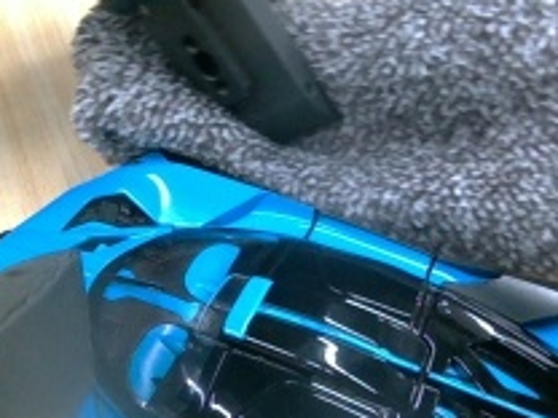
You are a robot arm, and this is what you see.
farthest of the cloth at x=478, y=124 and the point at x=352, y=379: The cloth at x=478, y=124
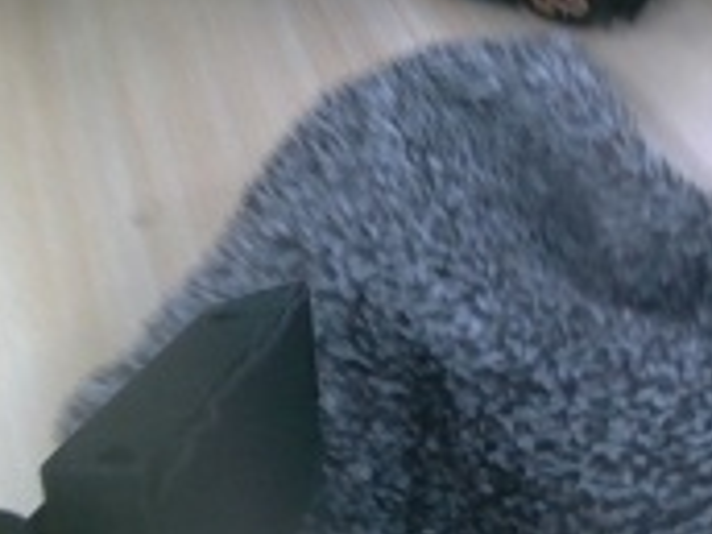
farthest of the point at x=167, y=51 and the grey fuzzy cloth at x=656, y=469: The point at x=167, y=51
